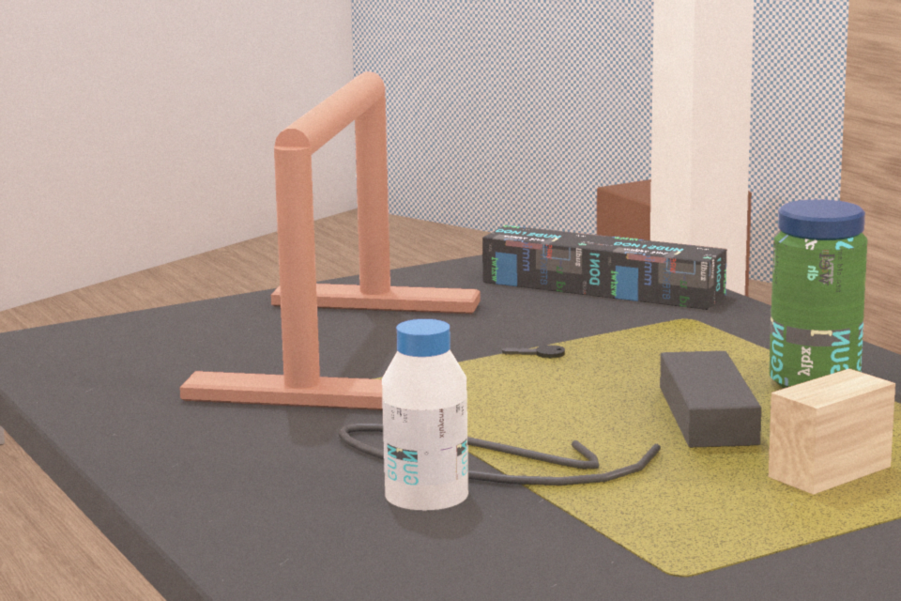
[INFO] range offset pixel [376, 278] behind pixel [695, 364] (centimeters): 21.5
[INFO] viewer distance to pixel [208, 496] (centimeters): 105.9
[INFO] depth of the key located at [538, 351] (centimeters): 129.3
